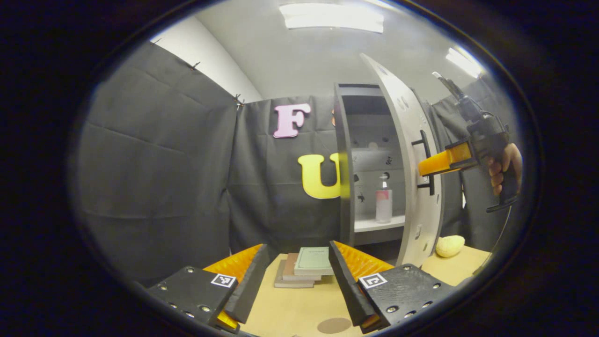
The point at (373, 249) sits 568 mm from the camera.
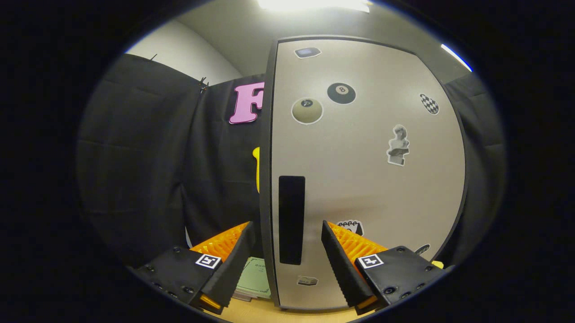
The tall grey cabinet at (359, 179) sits 163 mm from the camera.
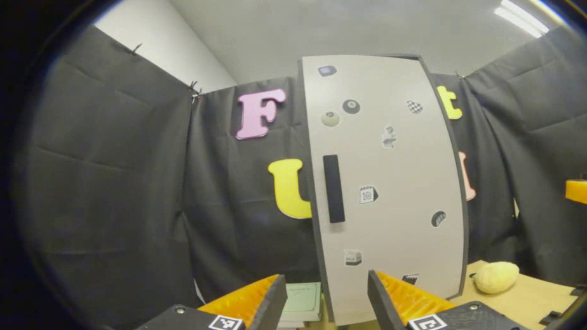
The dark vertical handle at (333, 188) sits 464 mm from the camera.
